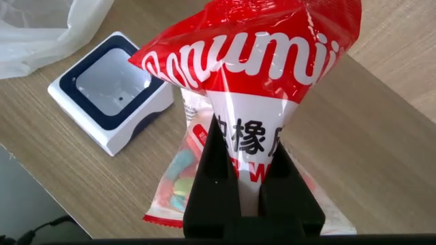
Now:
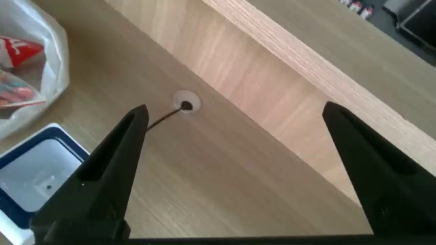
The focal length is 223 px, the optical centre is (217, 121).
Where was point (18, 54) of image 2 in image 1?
out of view
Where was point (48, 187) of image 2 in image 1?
[120, 98]
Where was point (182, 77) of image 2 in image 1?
out of view
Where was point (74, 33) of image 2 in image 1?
out of view
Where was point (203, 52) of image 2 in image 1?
out of view
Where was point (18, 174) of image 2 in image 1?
[93, 83]
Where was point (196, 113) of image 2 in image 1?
hidden
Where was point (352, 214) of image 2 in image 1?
out of view
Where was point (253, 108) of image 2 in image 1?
hidden
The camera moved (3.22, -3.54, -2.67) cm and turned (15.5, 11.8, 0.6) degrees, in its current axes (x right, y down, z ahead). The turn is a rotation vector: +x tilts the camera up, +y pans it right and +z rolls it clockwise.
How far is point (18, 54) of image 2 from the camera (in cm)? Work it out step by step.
Same point in image 1: out of view, so can't triangulate
Depth ≈ 35.3 cm
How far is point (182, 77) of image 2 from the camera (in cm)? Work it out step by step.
Same point in image 1: out of view, so can't triangulate
Depth ≈ 48.4 cm
